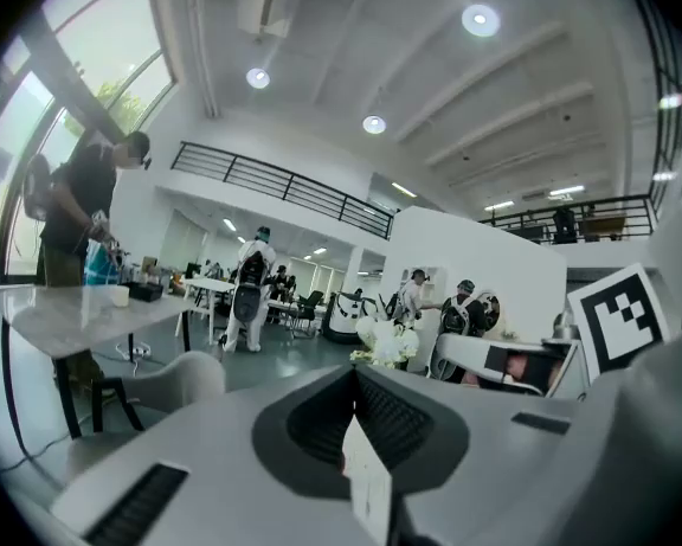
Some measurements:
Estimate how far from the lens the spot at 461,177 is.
548.7 centimeters

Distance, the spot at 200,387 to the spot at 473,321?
231.3 centimeters

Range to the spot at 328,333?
380.7 centimeters

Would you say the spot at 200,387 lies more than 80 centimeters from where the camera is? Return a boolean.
False

